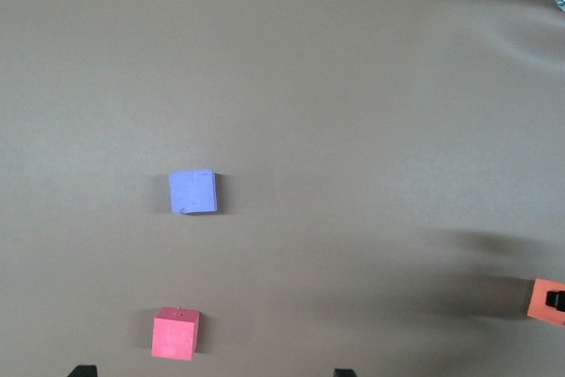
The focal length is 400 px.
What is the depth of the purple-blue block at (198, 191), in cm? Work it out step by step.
Real size ≈ 6.3 cm
Endpoints: (171, 193), (215, 190)
Size in pixels = √((215 - 171)² + (193 - 190)²) = 44 px
Distance from the camera = focal length · real size / size in pixels = 400 · 6.3 / 44 = 57.3 cm
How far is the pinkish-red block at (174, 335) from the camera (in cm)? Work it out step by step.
Real size ≈ 7.6 cm
Endpoints: (172, 358), (178, 308)
Size in pixels = √((178 - 172)² + (358 - 308)²) = 50 px
Distance from the camera = focal length · real size / size in pixels = 400 · 7.6 / 50 = 60.8 cm
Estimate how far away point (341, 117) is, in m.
0.61
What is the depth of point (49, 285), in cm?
63.9
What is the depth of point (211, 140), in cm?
61.5
